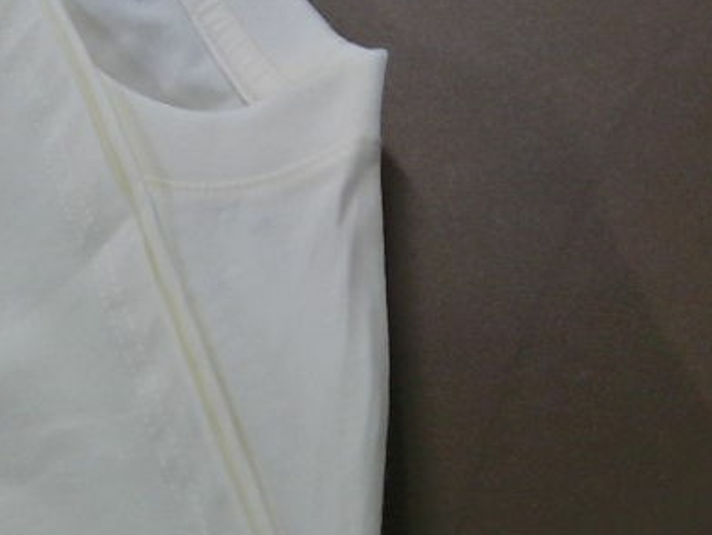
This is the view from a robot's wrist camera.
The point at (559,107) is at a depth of 22 cm.
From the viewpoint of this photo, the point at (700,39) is 22 cm away.
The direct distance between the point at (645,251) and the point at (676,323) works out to 2 cm.
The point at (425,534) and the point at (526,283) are 7 cm apart.
